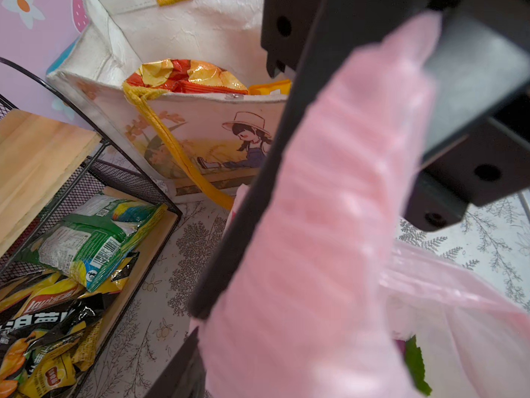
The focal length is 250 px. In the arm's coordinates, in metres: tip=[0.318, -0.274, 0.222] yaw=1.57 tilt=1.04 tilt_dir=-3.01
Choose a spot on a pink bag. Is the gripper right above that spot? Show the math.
Pink bag: at (329, 341)
Where the gripper would land: (312, 354)
Error right in the picture ≈ 0.023 m
Error up in the picture ≈ -0.004 m
Picture right, in the arm's axes = (cos(yaw), sin(yaw)) = (cos(1.57), sin(1.57)) = (0.001, 1.000)
Picture up, in the arm's axes = (-sin(yaw), cos(yaw)) = (-1.000, 0.001)
Move = error right × picture right + error up × picture up = 0.023 × (0.001, 1.000) + (-0.004) × (-1.000, 0.001) = (0.004, 0.023) m
Target = tip + move = (0.318, -0.274) + (0.004, 0.023) = (0.322, -0.251) m
Length of the move = √(0.004² + 0.023²) = 0.023 m
Lined up (within 0.02 m)? 0.023 ≥ 0.02, so no
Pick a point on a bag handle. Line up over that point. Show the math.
Bag handle: at (138, 94)
Where the gripper would land: (312, 354)
Error right in the picture ≈ -0.101 m
Error up in the picture ≈ 0.156 m
Picture right, in the arm's axes = (cos(yaw), sin(yaw)) = (cos(1.57), sin(1.57)) = (0.001, 1.000)
Picture up, in the arm's axes = (-sin(yaw), cos(yaw)) = (-1.000, 0.001)
Move = error right × picture right + error up × picture up = -0.101 × (0.001, 1.000) + 0.156 × (-1.000, 0.001) = (-0.156, -0.101) m
Target = tip + move = (0.318, -0.274) + (-0.156, -0.101) = (0.162, -0.375) m
Length of the move = √((-0.156)² + (-0.101)²) = 0.186 m
Already lined up (within 0.02 m)? 0.186 ≥ 0.02, so no
